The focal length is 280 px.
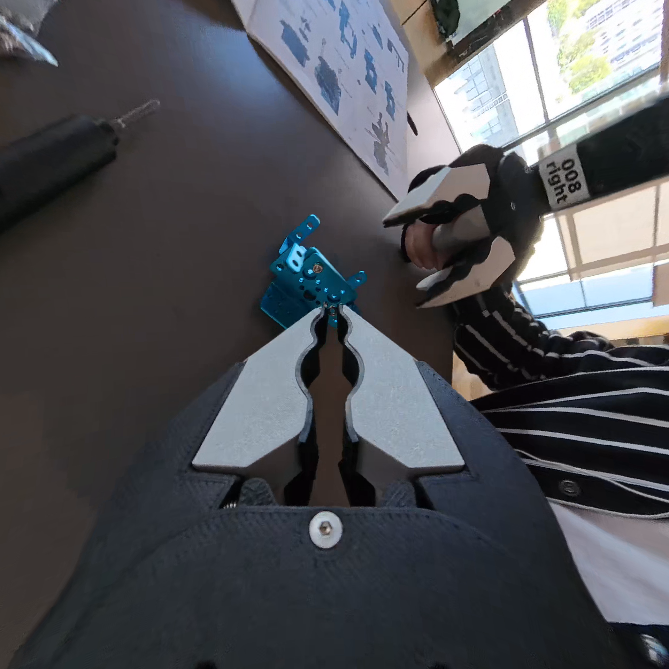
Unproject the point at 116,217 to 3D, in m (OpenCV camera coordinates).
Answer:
(-0.091, -0.049, 0.118)

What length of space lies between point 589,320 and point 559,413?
622.7cm

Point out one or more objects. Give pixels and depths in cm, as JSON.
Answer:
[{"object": "striped sleeve", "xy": [543, 362], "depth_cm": 34.5}, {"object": "open instruction booklet", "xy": [344, 72], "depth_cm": 27.4}]

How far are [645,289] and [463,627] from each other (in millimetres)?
6391

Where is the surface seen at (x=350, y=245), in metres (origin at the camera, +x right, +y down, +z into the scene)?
(0.013, -0.075, 0.237)

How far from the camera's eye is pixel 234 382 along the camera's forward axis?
0.088 m

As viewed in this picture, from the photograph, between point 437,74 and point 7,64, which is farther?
point 437,74

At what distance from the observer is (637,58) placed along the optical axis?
233.2cm

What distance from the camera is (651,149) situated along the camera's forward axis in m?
0.166

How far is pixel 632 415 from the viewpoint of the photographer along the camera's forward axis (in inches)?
9.96

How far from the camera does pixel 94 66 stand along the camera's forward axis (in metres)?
0.121

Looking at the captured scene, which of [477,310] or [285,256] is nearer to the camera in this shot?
[285,256]

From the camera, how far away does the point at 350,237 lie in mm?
238

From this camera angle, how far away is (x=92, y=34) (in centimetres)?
12.2

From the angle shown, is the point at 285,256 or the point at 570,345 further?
the point at 570,345

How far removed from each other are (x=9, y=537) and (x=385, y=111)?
434 millimetres

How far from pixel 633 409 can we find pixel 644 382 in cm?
3.6

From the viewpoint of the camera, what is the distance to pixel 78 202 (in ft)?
0.358
